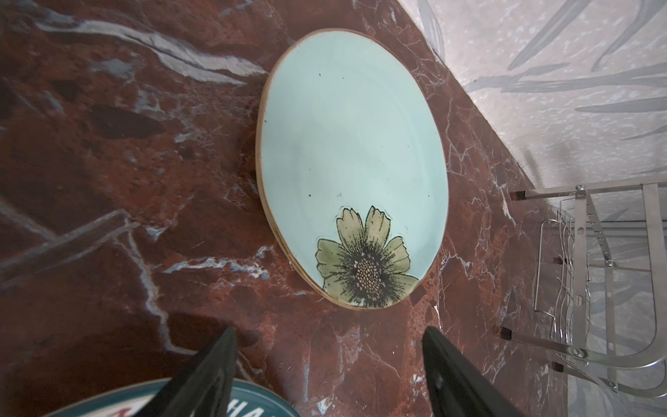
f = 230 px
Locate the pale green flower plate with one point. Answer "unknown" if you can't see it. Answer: (354, 152)
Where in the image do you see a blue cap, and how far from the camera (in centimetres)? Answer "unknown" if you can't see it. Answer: unknown
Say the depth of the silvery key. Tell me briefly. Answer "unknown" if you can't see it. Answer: unknown
